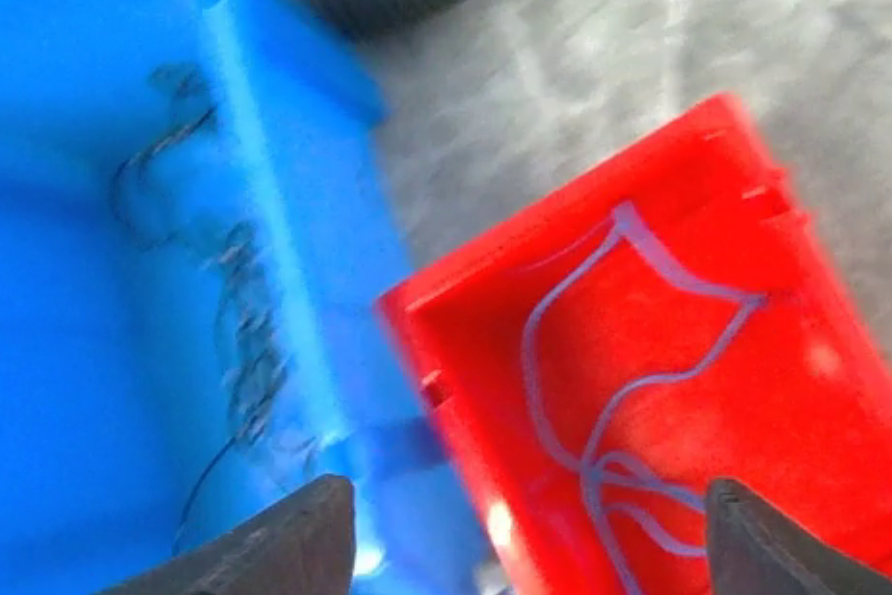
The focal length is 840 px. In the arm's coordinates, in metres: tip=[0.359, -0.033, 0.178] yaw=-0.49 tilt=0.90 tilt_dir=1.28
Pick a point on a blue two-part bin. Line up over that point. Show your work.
Blue two-part bin: pixel (22, 353)
Where the gripper would land: (651, 438)
Gap right in the picture: about -0.217 m
Gap up in the picture: about 0.031 m
Picture right, in the arm's axes = (cos(yaw), sin(yaw)) = (cos(-0.49), sin(-0.49)) = (0.882, -0.471)
Picture up, in the arm's axes = (-sin(yaw), cos(yaw)) = (0.471, 0.882)
Move = gap right * picture right + gap up * picture up = -0.217 * (0.882, -0.471) + 0.031 * (0.471, 0.882) = (-0.177, 0.130) m
Goal = tip + move = (0.359, -0.033) + (-0.177, 0.130) = (0.182, 0.097) m
Distance to move = sqrt((-0.177)^2 + 0.130^2) = 0.220 m
Lined up to begin with (within 0.02 m)? 0.220 >= 0.02, so no
